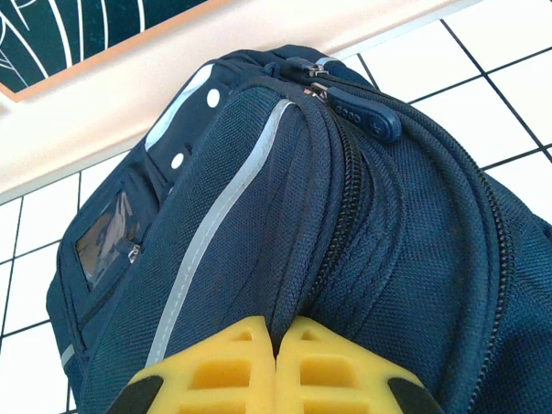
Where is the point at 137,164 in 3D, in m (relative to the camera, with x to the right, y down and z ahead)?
(-0.139, -0.043, 0.361)

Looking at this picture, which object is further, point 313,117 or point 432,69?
point 432,69

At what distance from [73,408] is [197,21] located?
418 millimetres

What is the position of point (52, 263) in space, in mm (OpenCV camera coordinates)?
(-275, 70, 438)

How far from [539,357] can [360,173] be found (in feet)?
0.218

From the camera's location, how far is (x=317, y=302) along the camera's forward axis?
0.312 feet

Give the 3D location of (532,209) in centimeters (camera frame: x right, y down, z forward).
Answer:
(21.3, 0.2, 30.1)

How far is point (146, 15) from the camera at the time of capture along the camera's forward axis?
0.378 meters

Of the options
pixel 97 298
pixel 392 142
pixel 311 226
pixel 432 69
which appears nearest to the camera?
pixel 311 226

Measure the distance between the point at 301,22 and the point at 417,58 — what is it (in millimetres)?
138

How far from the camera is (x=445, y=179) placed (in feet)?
0.350

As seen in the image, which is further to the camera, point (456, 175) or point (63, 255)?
point (63, 255)

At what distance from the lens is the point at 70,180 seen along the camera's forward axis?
0.494m

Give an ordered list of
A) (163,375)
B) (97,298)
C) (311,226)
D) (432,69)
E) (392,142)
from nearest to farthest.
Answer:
(163,375) → (311,226) → (392,142) → (97,298) → (432,69)

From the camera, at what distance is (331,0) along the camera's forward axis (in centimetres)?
40.5

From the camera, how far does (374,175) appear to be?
10.8 centimetres

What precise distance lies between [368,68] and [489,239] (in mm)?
370

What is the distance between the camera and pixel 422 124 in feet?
0.379

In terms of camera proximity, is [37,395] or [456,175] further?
[37,395]

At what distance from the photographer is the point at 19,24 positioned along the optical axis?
35.8 centimetres

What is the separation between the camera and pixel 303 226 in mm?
93

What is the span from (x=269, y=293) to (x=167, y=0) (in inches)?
14.97

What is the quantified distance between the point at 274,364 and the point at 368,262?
4.1 cm
